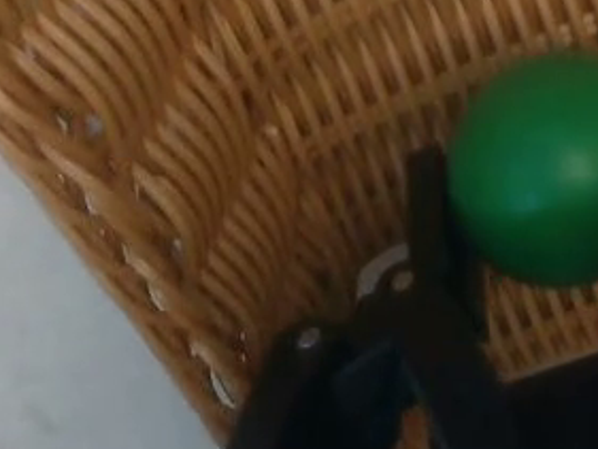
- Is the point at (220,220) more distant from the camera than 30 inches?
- no
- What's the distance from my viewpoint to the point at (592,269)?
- 20.9 centimeters
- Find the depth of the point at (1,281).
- 31.8 centimeters
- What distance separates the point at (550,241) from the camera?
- 20.4 centimeters
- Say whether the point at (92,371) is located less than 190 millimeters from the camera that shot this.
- no
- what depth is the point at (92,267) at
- 24.8 centimeters
